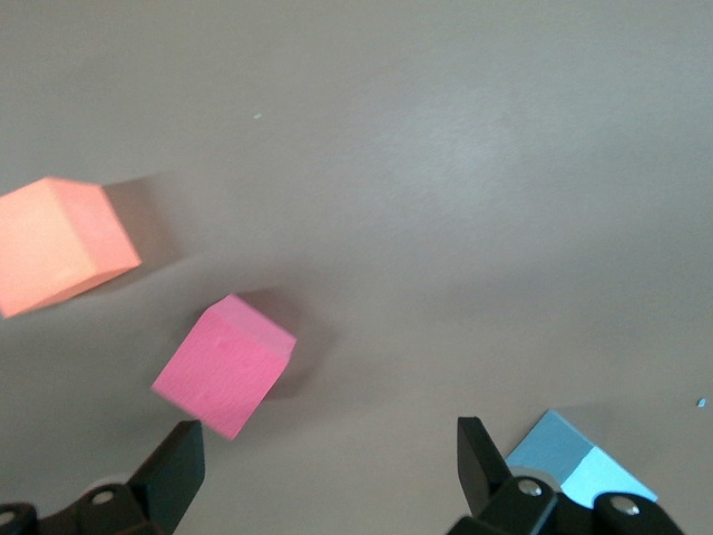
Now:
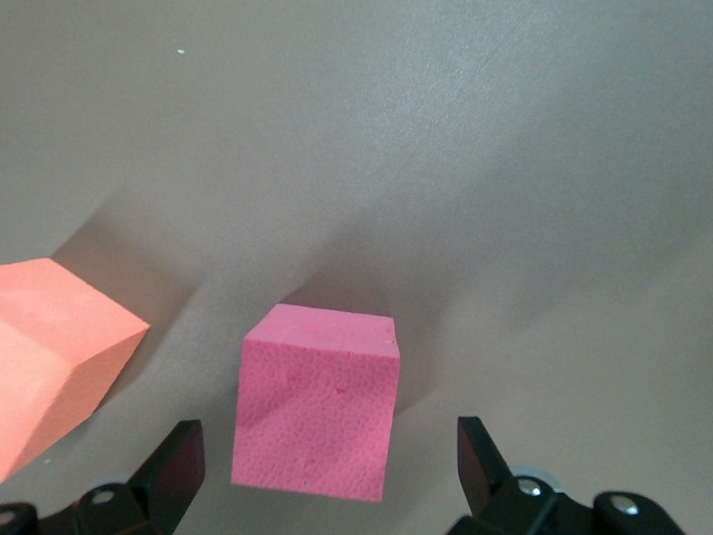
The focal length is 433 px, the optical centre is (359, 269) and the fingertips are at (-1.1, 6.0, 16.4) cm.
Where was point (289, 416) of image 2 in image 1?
[208, 365]
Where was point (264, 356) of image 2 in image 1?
[213, 324]
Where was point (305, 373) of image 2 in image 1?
[231, 346]
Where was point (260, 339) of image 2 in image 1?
[215, 313]
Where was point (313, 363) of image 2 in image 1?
[238, 342]
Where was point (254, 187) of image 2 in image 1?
[255, 217]
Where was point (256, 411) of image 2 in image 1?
[190, 353]
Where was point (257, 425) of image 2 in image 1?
[186, 361]
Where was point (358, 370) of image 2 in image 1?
[261, 358]
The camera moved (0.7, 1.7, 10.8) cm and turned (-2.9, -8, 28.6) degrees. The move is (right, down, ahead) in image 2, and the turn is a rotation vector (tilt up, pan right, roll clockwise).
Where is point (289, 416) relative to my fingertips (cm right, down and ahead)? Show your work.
In image 1: (208, 365)
Lens distortion: small
With the camera's turn undone = (208, 365) rotated by (2.9, 8, -28.6) degrees = (328, 384)
Disparity in x = 328 - 289 = 39 px
Pixels from centre = 328 - 359 = -31 px
Depth = (focal length * move right - pixels from centre * move ahead) / disparity = (433 * 0.7 - (-31) * 10.8) / 39 = (303.1 - (-334.8)) / 39 = 637.9 / 39 = 16.4 cm
Right of the camera = (x - centre x) * depth / focal length = (289 - 359) * 16.4 / 433 = -2.7 cm
Down from the camera = (y - centre y) * depth / focal length = (416 - 269) * 16.4 / 433 = 5.6 cm
Offset = (right, down, depth) - fingertips = (-2.7, 5.6, 16.4) - (-1.1, 6.0, 16.4) = (-1.6, -0.4, 0.0) cm
Between the fingers? yes
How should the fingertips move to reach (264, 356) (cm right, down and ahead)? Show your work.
In image 1: (213, 324)
Lens distortion: small
With the camera's turn undone = (213, 324) rotated by (2.9, 8, -28.6) degrees = (313, 348)
Disparity in x = 313 - 264 = 49 px
Pixels from centre = 313 - 359 = -46 px
Depth = (focal length * move right - pixels from centre * move ahead) / disparity = (433 * 0.7 - (-46) * 10.8) / 49 = (303.1 - (-496.8)) / 49 = 799.9 / 49 = 16.3 cm
Right of the camera = (x - centre x) * depth / focal length = (264 - 359) * 16.3 / 433 = -3.6 cm
Down from the camera = (y - centre y) * depth / focal length = (356 - 269) * 16.3 / 433 = 3.3 cm
Offset = (right, down, depth) - fingertips = (-3.6, 3.3, 16.3) - (-1.1, 6.0, 16.4) = (-2.5, -2.7, -0.1) cm
Between the fingers? no
